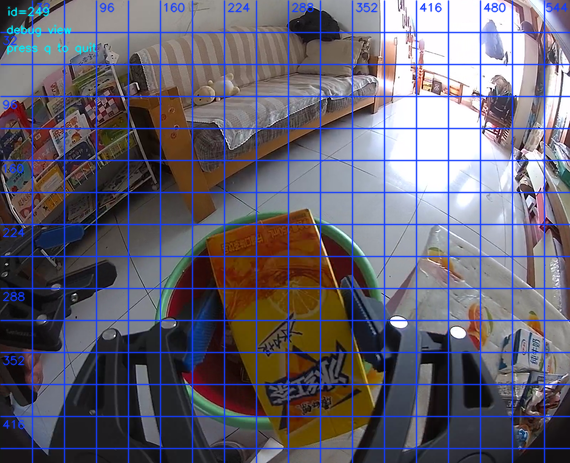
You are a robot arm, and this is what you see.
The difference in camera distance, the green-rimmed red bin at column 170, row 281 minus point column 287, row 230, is 11.9 cm.
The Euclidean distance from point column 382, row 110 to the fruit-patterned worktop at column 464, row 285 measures 220.8 cm.
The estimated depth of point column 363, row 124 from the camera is 157.9 cm.
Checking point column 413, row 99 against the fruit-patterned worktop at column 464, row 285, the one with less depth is the fruit-patterned worktop at column 464, row 285.
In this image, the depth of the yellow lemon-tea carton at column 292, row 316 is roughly 9.2 cm.
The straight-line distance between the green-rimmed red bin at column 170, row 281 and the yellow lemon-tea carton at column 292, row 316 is 19.2 cm.
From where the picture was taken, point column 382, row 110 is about 186.9 cm away.
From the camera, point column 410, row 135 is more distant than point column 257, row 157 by 44.3 cm.
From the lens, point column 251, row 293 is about 9.7 cm away.
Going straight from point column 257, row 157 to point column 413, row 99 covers 272.8 cm.
